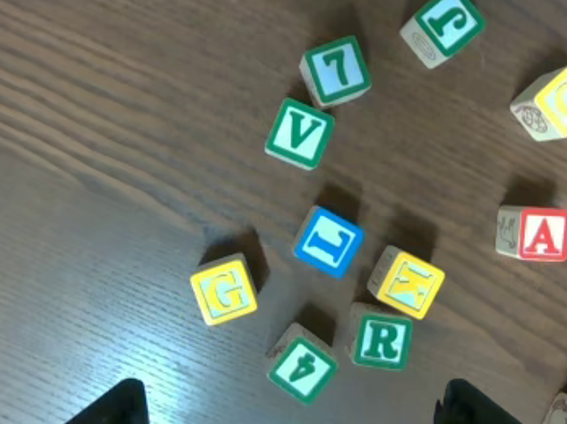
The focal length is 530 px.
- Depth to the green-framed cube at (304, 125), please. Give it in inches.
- 11 in
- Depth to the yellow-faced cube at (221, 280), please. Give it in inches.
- 11 in
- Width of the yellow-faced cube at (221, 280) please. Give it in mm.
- 31 mm
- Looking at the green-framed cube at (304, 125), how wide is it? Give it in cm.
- 3 cm
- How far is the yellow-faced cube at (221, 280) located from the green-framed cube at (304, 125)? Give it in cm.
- 10 cm
